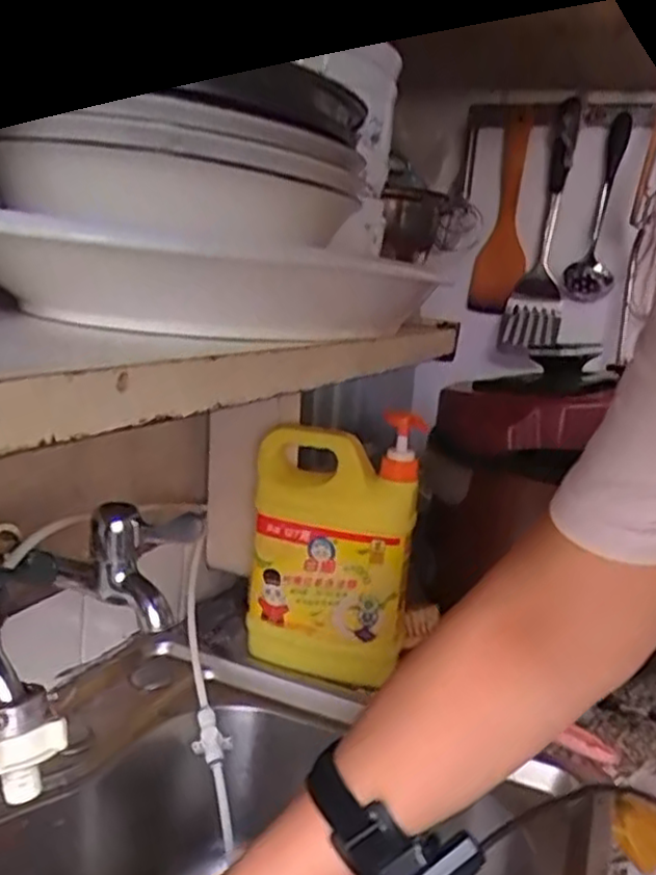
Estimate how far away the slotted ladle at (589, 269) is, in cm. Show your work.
Endpoints: (617, 114), (595, 300)
Physical span ≈ 23.6 cm
Apparent span = √((617 − 595)² + (300 − 114)²) = 187 px
Focal length ≈ 740 px
Distance from the camera = focal length × physical span ÷ apparent span = 740 × 23.6 ÷ 187 = 93.4 cm
